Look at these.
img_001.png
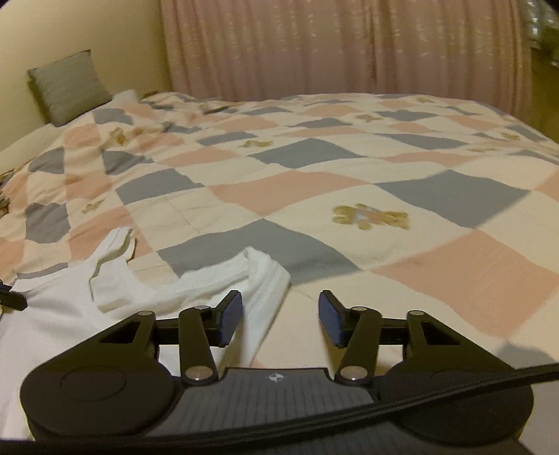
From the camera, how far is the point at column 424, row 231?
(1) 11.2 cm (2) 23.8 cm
2
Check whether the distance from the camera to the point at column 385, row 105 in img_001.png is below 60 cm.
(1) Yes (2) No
2
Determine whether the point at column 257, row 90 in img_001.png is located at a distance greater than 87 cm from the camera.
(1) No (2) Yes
2
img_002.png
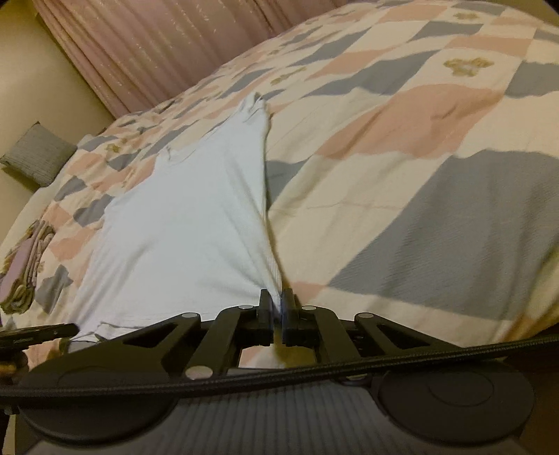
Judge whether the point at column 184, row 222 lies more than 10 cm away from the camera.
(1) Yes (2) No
1
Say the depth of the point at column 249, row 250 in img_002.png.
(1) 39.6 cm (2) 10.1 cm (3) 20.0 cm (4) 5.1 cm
3
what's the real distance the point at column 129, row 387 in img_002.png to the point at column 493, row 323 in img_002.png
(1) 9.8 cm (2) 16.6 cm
2
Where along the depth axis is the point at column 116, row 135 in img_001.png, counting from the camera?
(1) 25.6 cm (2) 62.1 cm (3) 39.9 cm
2
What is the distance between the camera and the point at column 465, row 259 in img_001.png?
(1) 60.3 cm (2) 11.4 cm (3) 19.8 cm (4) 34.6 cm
3
